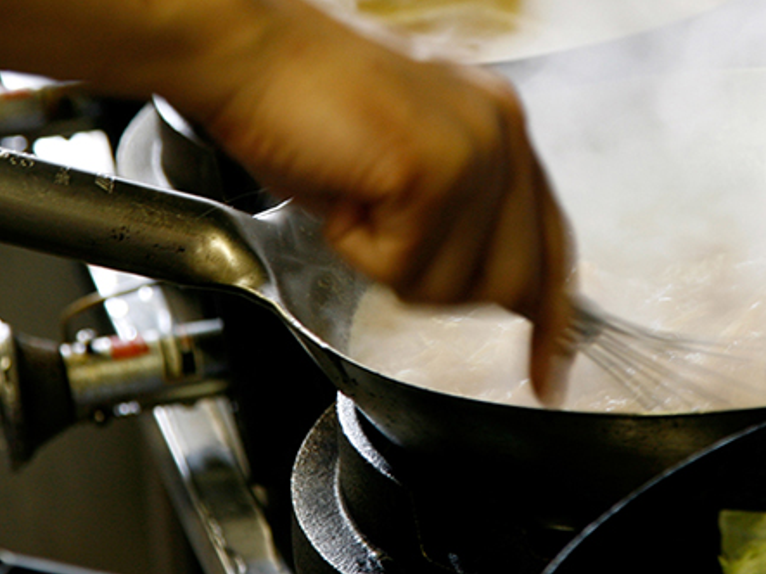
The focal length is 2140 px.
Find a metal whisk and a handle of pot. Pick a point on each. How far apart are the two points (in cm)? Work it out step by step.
Metal whisk: at (659, 362), depth ≈ 75.3 cm
Handle of pot: at (52, 210), depth ≈ 73.4 cm
Difference across the image ≈ 21.7 cm
Depth difference = 75.3 - 73.4 = 1.9 cm
Total distance = √(difference across the image² + depth difference²) = √(21.7² + 1.9²) = 21.8 cm
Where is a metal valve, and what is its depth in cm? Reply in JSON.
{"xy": [7, 388], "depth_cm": 85.1}
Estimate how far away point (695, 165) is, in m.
0.855
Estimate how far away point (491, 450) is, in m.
0.667
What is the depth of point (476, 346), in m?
0.790
